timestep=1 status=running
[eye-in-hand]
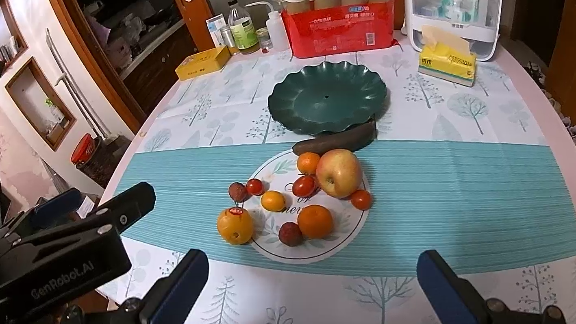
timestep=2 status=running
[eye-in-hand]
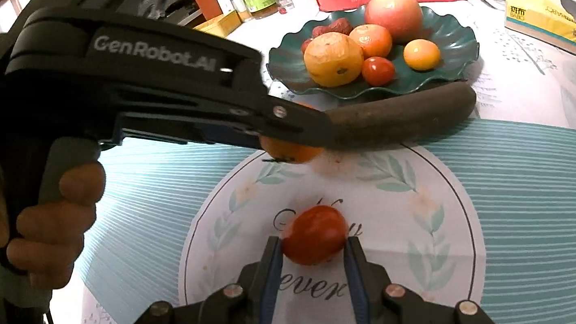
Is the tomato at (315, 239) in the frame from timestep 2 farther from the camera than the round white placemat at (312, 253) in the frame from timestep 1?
No.
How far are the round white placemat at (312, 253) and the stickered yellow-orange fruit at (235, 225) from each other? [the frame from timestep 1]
About 0.110 m.
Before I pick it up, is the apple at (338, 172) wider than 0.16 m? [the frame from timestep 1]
No.
